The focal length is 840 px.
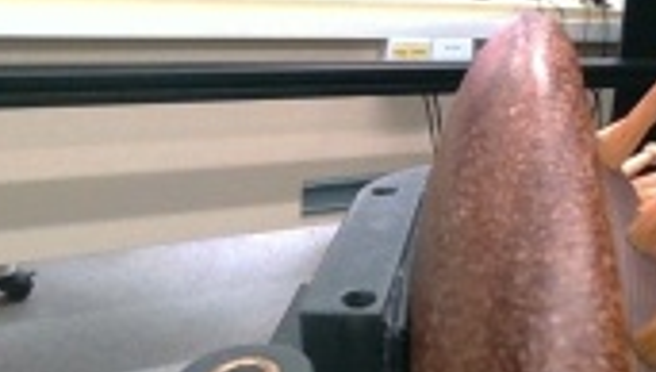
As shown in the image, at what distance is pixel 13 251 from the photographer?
54.95 inches

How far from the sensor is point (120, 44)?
1.245 meters

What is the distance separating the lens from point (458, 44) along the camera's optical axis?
4.742ft

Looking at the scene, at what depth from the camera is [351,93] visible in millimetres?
1095

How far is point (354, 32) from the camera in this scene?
1.368 metres

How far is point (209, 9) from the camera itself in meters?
1.299

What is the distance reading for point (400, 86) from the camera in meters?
1.124

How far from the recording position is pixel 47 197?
1.374 meters

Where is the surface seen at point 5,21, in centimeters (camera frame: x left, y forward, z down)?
(40.3, 119.4, -21.4)

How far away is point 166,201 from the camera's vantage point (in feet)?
4.752
